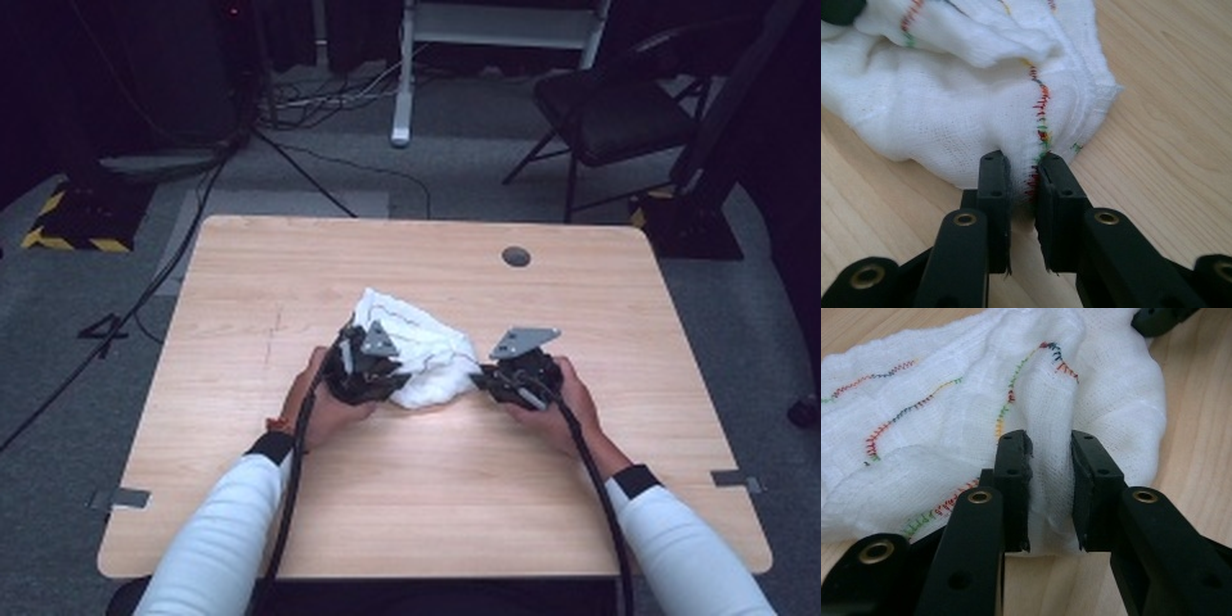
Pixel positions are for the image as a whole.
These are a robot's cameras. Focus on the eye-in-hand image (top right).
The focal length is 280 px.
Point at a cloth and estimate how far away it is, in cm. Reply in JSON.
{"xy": [937, 109], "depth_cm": 9.6}
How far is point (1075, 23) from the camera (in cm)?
17.1
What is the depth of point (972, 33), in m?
0.09
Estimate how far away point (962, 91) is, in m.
0.10
